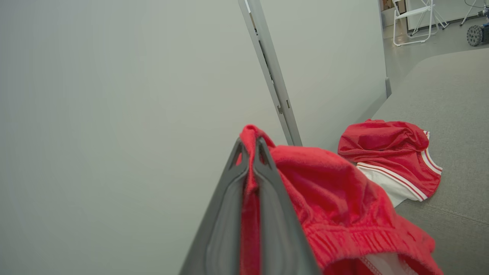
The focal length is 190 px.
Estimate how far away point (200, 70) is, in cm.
54.5
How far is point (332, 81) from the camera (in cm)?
88.4
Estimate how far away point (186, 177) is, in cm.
57.8
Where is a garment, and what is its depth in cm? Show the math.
Location: (381, 144)
Edges: (362, 123), (435, 191)
Size in pixels = sqrt((435 - 362)**2 + (191 - 123)**2) = 100 px
Real size ~ 22.8 cm
Depth = focal length * real size / size in pixels = 190 * 22.8 / 100 = 43.3 cm
